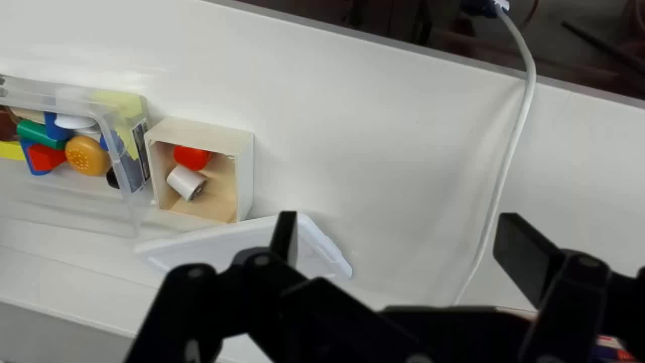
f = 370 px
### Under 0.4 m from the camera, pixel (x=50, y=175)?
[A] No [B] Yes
[A] No

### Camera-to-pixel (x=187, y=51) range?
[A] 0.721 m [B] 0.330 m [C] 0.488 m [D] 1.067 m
[C] 0.488 m

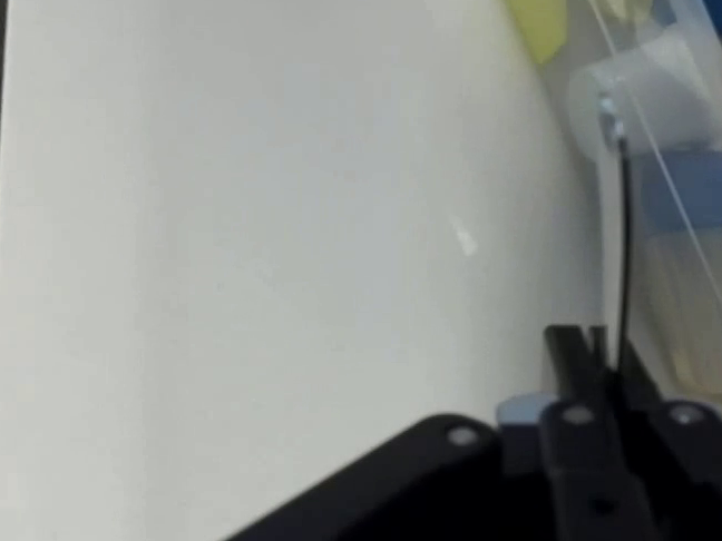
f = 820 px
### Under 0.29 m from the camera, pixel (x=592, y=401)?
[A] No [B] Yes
[B] Yes

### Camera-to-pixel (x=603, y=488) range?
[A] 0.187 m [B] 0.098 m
[B] 0.098 m

